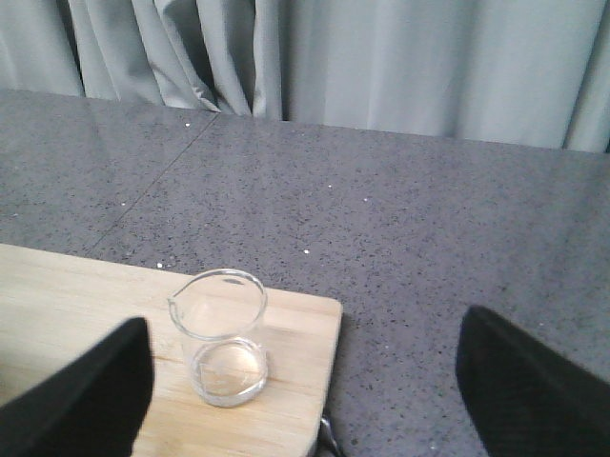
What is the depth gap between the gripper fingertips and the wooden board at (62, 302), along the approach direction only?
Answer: 181 mm
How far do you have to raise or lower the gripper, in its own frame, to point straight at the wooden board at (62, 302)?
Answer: 94 mm down
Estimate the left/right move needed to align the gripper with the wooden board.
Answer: 164 mm to the left
